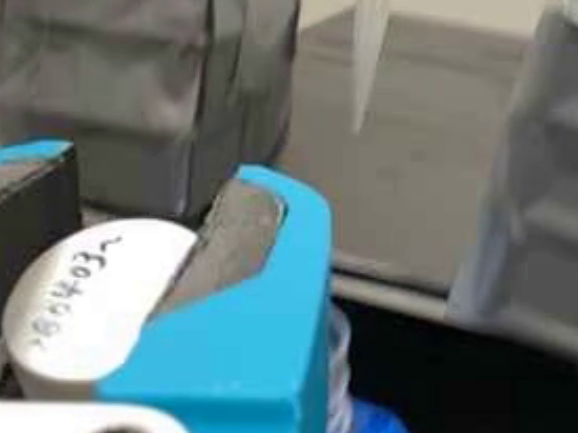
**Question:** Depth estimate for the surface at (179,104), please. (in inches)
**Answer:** 13.6in.

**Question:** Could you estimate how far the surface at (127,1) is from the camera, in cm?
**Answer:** 34.1cm.

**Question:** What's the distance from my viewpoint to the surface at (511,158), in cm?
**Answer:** 28.3cm.

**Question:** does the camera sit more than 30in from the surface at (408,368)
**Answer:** No.

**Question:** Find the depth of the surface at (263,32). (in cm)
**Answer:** 38.0cm.

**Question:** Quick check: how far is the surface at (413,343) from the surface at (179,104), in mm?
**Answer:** 127mm.

